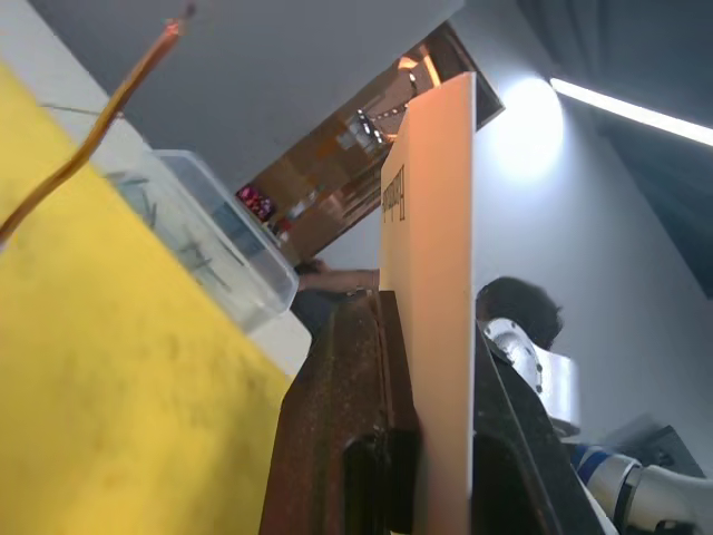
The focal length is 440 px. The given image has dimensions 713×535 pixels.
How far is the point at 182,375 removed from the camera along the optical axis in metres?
0.307

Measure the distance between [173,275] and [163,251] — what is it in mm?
31

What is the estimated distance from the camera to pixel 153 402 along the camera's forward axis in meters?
0.263

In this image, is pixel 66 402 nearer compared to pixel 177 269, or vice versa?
pixel 66 402

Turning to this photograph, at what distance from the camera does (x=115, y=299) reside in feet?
0.981

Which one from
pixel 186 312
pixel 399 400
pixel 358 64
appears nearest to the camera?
pixel 399 400

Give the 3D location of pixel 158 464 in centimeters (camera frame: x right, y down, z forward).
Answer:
(-10.6, 10.7, 23.5)

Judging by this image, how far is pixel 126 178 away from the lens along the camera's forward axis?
0.448 m

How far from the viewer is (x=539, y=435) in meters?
0.062

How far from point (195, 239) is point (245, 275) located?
0.064 metres

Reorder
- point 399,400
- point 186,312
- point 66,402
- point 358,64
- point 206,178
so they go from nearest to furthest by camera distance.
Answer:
point 399,400, point 66,402, point 186,312, point 206,178, point 358,64

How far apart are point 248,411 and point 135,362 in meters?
0.108

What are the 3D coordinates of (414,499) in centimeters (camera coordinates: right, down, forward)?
(0.8, 3.3, 6.1)

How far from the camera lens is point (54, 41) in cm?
55.9

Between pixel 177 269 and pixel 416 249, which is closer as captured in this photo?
pixel 416 249

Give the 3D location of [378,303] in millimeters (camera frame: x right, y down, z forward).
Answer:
(4, 7, 79)

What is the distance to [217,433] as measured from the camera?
0.297 m

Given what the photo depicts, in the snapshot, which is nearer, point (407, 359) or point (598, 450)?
point (407, 359)

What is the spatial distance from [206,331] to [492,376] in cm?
34.6

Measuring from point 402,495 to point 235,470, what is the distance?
265 mm

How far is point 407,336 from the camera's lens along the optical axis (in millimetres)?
65

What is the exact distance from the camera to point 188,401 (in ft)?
0.961

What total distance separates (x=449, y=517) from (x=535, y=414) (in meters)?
0.020
